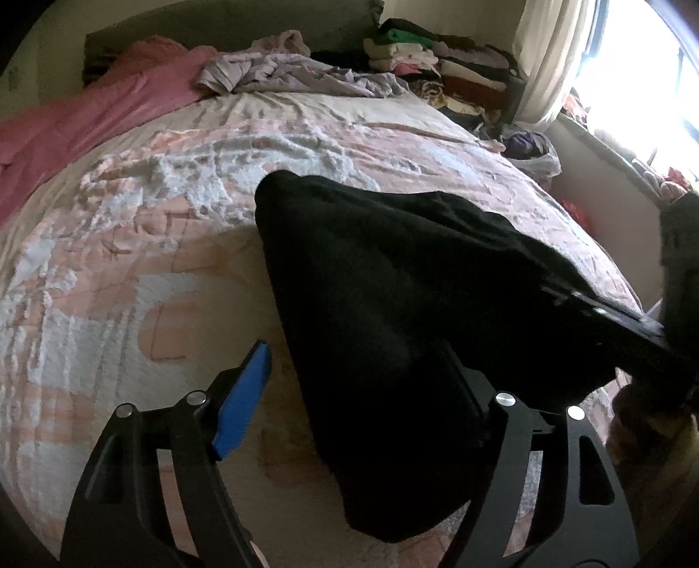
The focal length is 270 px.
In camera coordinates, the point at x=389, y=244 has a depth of 15.0 centimetres.
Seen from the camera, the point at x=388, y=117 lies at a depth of 59.9 centimetres.
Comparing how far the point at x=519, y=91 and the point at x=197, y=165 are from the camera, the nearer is the point at x=197, y=165.
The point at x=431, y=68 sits 115.6 centimetres from the camera.
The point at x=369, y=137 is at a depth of 45.1 centimetres.
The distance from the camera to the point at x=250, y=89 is 64.6 centimetres.
